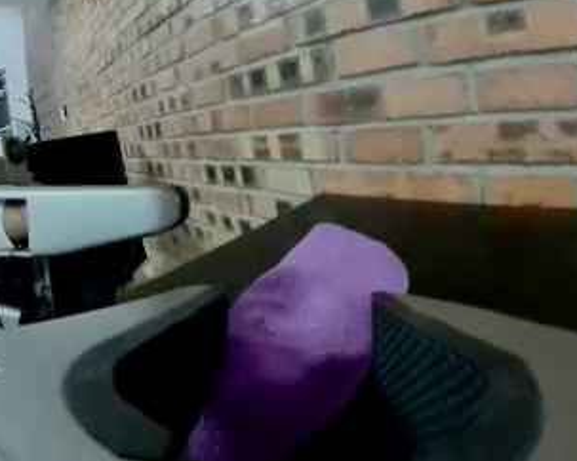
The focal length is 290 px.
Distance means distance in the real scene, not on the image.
* **est. distance point <488, 132> to point <368, 132>:** 6.0 inches
* **estimated depth of point <463, 174>:** 12.1 inches
* **point <149, 246> distance to camera:** 46.5 inches
* **point <58, 37> depth estimate:** 57.0 inches
